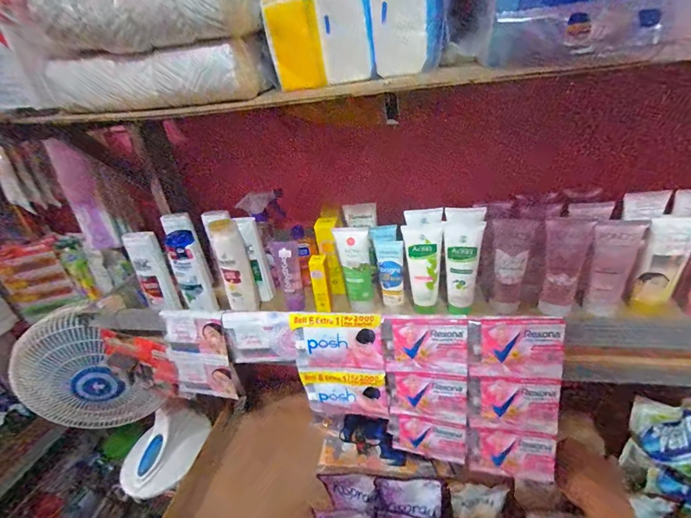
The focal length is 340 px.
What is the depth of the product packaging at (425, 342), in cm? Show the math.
Edge pixels: (385, 347), (467, 347)
Physical size ~ 11.0 cm
Apparent size = 467 - 385 = 82 px
Depth = focal length * physical size / apparent size = 340 * 11.0 / 82 = 45.6 cm
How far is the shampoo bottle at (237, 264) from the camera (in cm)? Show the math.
Edge pixels: (220, 220), (248, 311)
Physical size ~ 16.7 cm
Apparent size = sqrt((248 - 220)**2 + (311 - 220)**2) = 95 px
Depth = focal length * physical size / apparent size = 340 * 16.7 / 95 = 59.8 cm
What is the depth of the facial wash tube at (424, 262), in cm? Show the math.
Edge pixels: (421, 224), (425, 312)
Physical size ~ 14.0 cm
Apparent size = sqrt((425 - 421)**2 + (312 - 224)**2) = 88 px
Depth = focal length * physical size / apparent size = 340 * 14.0 / 88 = 54.1 cm
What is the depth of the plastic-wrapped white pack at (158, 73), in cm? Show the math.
Edge pixels: (49, 93), (267, 68)
Physical size ~ 28.9 cm
Apparent size = sqrt((267 - 49)**2 + (93 - 68)**2) = 219 px
Depth = focal length * physical size / apparent size = 340 * 28.9 / 219 = 44.9 cm
